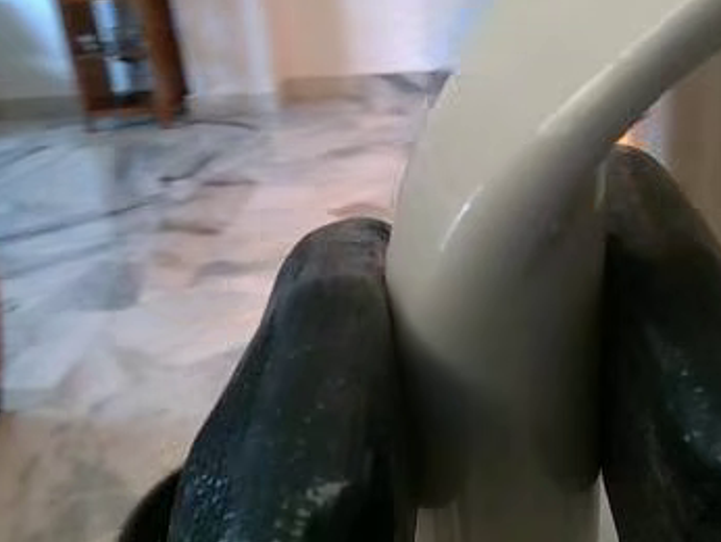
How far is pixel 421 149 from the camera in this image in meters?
0.076

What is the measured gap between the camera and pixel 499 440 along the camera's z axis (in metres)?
0.076

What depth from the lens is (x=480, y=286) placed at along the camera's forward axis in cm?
6.6

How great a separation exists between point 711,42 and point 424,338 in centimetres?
3.2

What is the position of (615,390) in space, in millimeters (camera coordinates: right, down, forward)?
(22, 10, 72)

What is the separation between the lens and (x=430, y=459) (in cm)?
7.9

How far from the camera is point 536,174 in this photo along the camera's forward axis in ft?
0.205

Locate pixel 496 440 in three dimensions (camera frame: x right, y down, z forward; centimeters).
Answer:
(1.2, 1.5, 7.6)

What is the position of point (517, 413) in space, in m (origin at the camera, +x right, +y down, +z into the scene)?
(0.014, 0.012, 0.074)

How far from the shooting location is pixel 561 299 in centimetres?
6.8

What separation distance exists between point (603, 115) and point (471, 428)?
3.0 cm

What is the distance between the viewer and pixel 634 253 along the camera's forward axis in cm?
7.2

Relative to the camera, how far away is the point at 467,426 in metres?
0.075

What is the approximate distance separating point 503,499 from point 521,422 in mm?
10

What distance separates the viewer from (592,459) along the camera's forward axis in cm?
8.4
